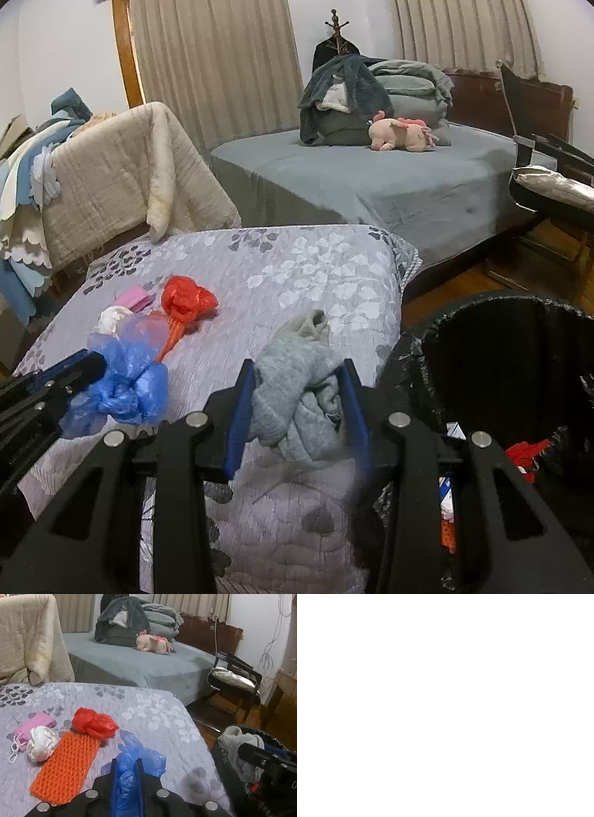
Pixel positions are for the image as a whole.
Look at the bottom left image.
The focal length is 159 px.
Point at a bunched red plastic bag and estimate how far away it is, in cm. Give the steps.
Location: (93, 723)
Endpoints: (91, 737), (99, 713)
Size in pixels = √((99 - 91)² + (737 - 713)²) = 25 px
Real size ≈ 4.5 cm
Depth = focal length · real size / size in pixels = 159 · 4.5 / 25 = 28.6 cm
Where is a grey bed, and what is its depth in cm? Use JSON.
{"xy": [139, 665], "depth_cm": 78.7}
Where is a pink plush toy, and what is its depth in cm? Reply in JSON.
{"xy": [153, 643], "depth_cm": 117.4}
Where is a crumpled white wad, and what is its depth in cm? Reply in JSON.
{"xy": [41, 744], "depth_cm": 20.1}
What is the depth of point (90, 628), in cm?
239.0
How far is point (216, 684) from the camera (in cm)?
105.9
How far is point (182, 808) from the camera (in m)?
0.062
